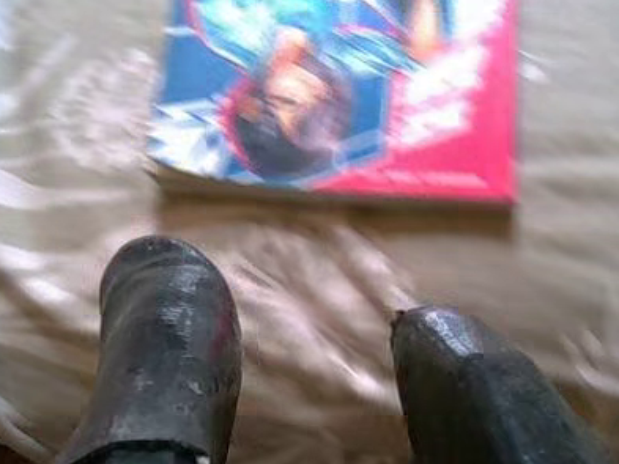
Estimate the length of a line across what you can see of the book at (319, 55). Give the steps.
Actual span ~ 15.5 cm
Opposite edges: (162, 53), (517, 59)
Apparent span = sqrt((517 - 162)**2 + (59 - 53)**2) = 355 px
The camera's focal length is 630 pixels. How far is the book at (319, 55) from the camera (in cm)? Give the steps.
Distance from the camera = focal length * actual span / apparent span = 630 * 15.5 / 355 = 27.5 cm
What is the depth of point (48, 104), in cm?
28.5
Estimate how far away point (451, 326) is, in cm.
8.4
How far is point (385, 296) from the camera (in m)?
0.264
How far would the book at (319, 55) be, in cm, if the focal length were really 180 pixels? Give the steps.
Distance from the camera = focal length * actual span / apparent span = 180 * 15.5 / 355 = 7.9 cm
